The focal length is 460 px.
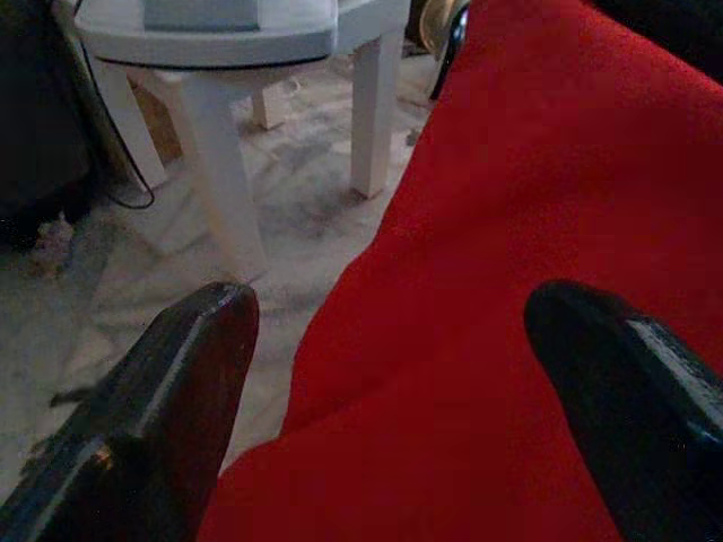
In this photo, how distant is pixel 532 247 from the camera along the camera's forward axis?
0.198 metres

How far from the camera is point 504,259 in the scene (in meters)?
0.207

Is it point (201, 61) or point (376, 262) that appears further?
point (201, 61)

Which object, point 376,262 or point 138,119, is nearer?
point 376,262

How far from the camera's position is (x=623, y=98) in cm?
17.7

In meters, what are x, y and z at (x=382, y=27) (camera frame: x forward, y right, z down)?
(0.588, 0.024, -0.314)

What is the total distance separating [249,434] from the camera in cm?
57.3

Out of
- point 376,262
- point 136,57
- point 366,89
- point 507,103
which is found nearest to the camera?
point 507,103

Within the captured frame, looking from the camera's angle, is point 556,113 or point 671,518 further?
point 556,113

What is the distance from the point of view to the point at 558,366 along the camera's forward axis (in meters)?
0.090

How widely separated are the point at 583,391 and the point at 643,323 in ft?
0.053

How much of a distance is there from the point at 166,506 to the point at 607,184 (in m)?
0.182

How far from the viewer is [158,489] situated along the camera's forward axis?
60 millimetres

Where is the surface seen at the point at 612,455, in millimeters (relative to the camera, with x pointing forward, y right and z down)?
(72, 40, 30)

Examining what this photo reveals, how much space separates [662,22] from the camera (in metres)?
0.212

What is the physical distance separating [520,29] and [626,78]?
0.218ft

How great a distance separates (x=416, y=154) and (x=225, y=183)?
0.342 m

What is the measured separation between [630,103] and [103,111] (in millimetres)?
732

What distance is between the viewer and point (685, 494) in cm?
5.8

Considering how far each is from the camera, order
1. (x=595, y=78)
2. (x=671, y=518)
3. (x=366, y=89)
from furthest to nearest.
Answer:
(x=366, y=89) → (x=595, y=78) → (x=671, y=518)

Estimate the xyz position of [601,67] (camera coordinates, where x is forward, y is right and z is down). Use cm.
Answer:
(18.6, 9.8, -8.3)

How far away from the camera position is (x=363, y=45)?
620 mm

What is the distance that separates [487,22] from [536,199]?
0.369 feet
